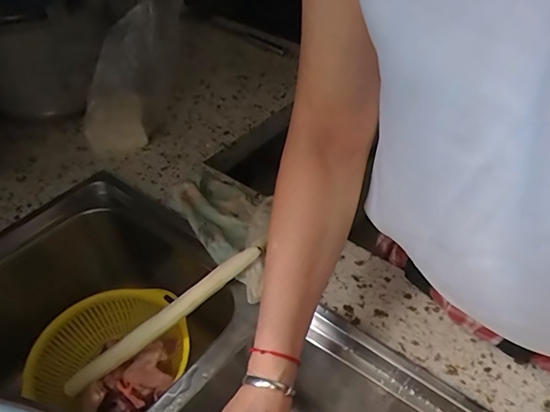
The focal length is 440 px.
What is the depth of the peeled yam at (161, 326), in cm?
56.9
